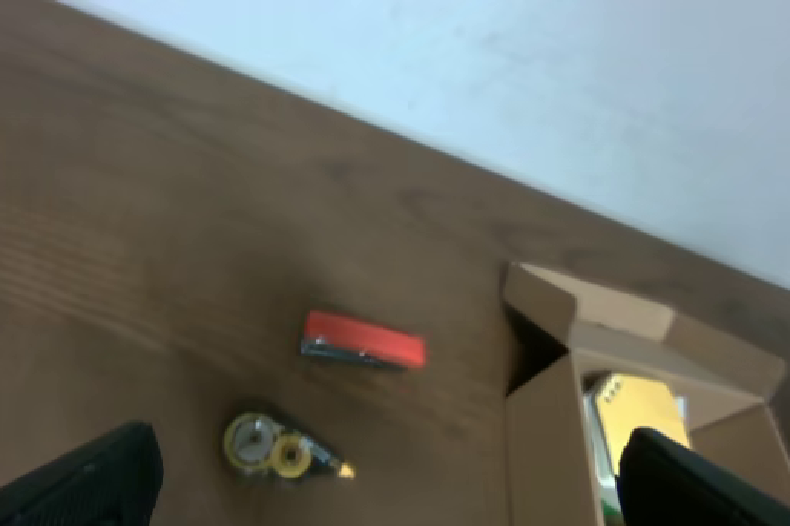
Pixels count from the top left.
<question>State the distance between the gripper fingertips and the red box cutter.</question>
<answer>29.3 cm</answer>
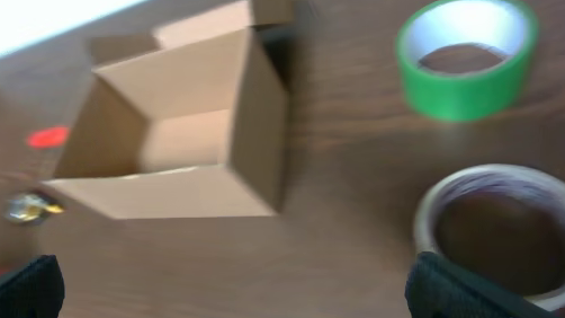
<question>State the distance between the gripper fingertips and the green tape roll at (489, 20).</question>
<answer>32.0 cm</answer>
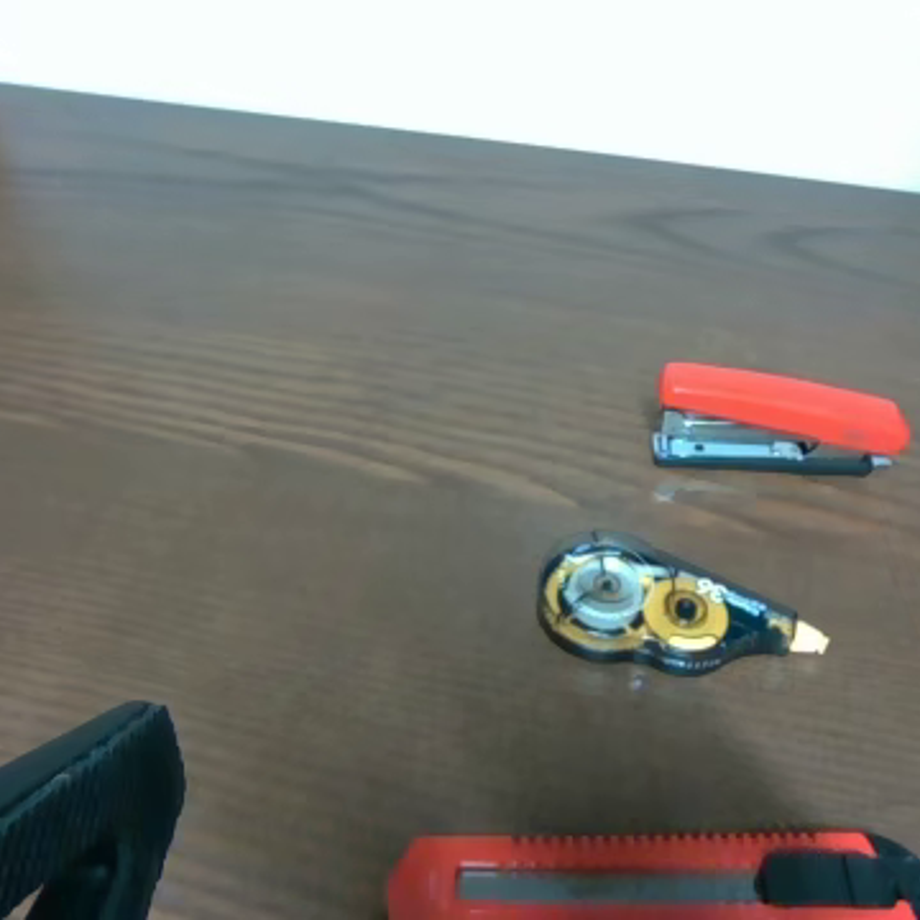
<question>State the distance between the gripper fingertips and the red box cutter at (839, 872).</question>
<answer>15.9 cm</answer>
